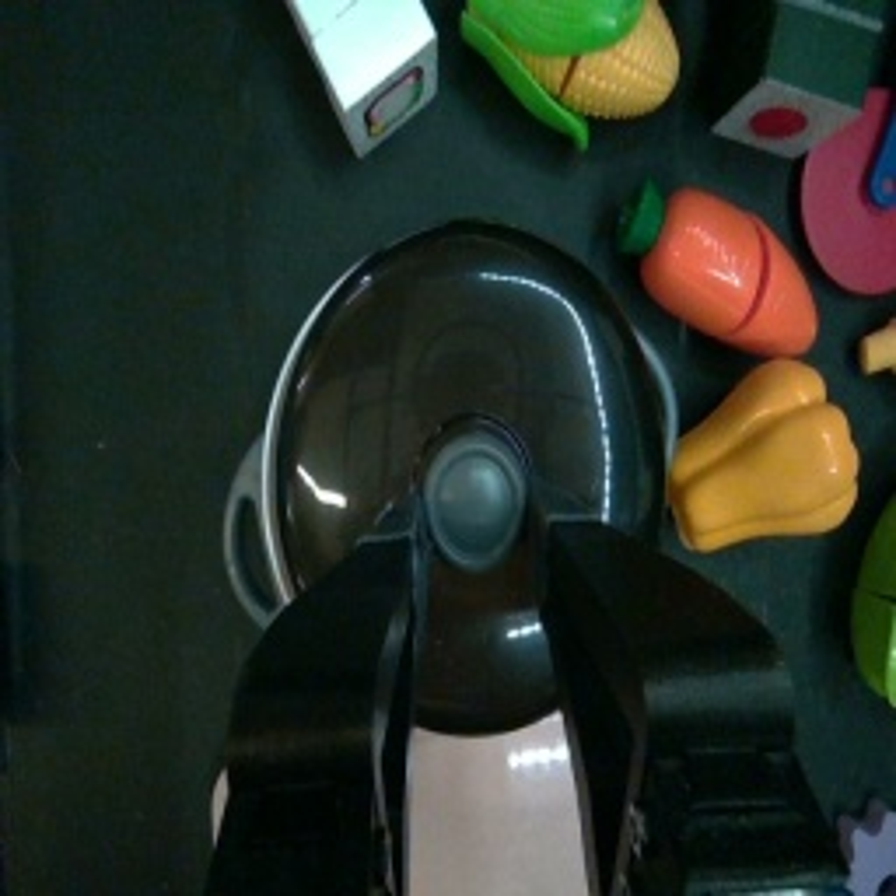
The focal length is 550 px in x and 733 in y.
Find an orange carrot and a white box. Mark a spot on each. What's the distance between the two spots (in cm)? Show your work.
Orange carrot: pixel (729, 274), depth ≈ 20.5 cm
White box: pixel (355, 64), depth ≈ 19.7 cm
Offset across the image ≈ 14.9 cm
Depth offset = 20.5 - 19.7 = 0.8 cm
Total distance = √(offset across the image² + depth offset²) = √(14.9² + 0.8²) = 14.9 cm
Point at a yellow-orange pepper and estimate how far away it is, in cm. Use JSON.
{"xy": [764, 449], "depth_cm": 19.3}
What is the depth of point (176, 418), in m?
0.235
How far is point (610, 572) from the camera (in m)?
0.095
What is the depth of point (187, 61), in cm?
23.3
